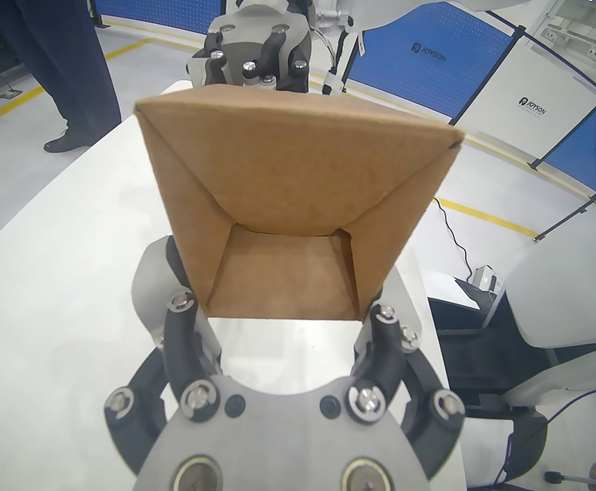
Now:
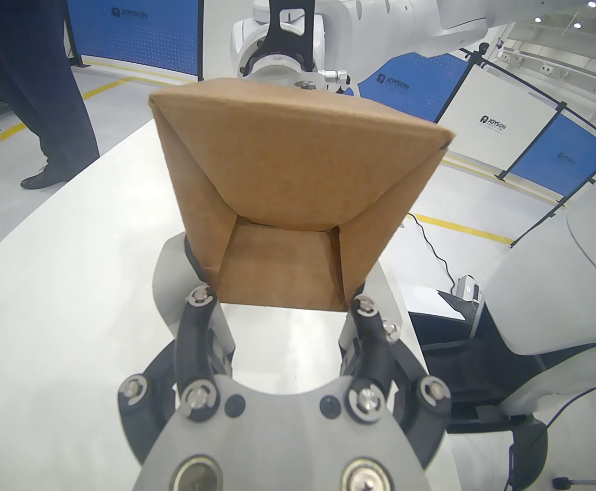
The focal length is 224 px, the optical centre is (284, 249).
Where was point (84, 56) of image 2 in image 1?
[103, 16]
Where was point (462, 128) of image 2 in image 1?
[498, 110]
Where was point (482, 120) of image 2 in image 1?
[521, 102]
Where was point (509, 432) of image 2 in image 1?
[510, 421]
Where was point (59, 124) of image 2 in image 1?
[81, 86]
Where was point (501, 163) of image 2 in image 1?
[536, 151]
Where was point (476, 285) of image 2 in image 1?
[493, 276]
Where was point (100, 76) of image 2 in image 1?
[120, 37]
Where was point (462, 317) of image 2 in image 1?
[477, 306]
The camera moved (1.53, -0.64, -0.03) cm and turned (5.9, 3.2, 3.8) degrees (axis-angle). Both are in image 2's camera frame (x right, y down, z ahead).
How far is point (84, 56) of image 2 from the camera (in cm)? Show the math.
Same point in image 1: (103, 16)
Lens distortion: too large to triangulate
Depth by eye ≈ 237.4 cm
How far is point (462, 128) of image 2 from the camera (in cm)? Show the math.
Same point in image 1: (498, 110)
Lens distortion: too large to triangulate
Depth by eye ≈ 277.7 cm
